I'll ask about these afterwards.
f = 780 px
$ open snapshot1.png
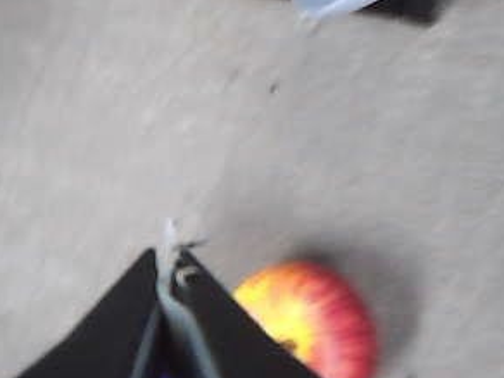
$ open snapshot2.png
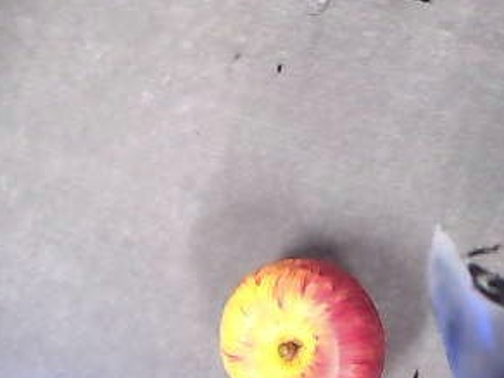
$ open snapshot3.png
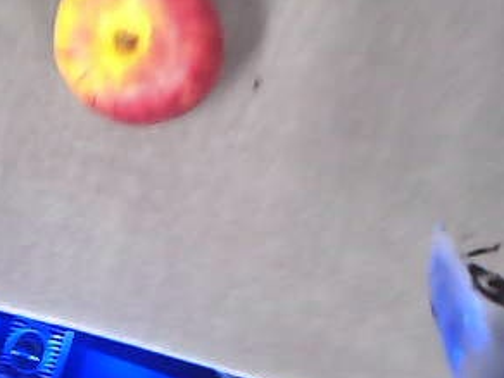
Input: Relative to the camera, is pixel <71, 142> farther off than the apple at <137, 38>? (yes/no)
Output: yes
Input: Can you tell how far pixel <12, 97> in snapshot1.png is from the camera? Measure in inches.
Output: 18.4 inches
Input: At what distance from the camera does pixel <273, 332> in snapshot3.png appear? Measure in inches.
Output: 14.0 inches
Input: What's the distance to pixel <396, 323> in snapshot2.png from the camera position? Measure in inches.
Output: 15.4 inches
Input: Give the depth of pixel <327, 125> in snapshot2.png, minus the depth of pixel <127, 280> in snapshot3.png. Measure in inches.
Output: 2.1 inches
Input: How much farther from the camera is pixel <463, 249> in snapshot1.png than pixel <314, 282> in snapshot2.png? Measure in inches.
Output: 2.7 inches
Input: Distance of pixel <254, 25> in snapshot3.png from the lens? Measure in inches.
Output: 14.2 inches
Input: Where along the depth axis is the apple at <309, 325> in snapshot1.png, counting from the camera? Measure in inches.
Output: 13.8 inches
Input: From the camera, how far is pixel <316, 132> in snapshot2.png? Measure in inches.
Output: 16.2 inches
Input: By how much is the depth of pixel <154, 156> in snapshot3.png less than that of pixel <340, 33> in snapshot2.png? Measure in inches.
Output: 2.3 inches
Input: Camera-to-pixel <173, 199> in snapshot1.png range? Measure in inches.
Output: 17.2 inches
